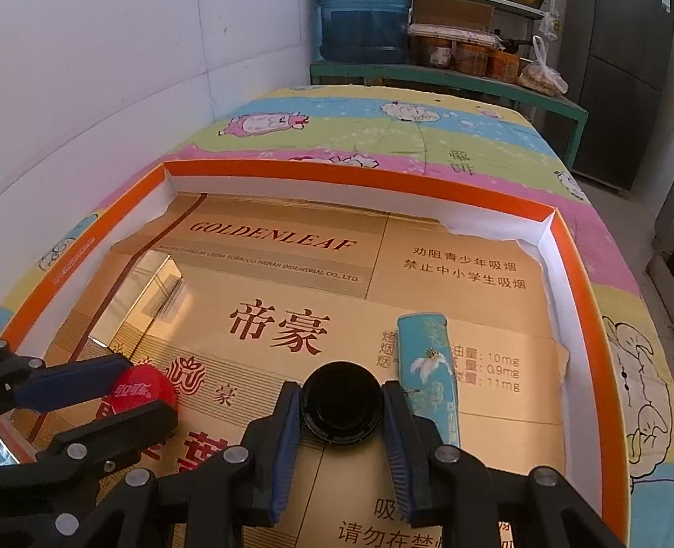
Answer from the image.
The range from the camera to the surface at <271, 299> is 16.2 centimeters.
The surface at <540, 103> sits 70.4 centimeters from the camera.
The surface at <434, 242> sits 20.0 centimeters from the camera.
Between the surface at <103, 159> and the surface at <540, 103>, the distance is 97.9 centimeters.
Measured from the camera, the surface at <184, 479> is 6.8 centimeters away.
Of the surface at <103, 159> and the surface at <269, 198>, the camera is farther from the surface at <103, 159>.
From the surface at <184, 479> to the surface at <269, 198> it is 20.0 centimeters.
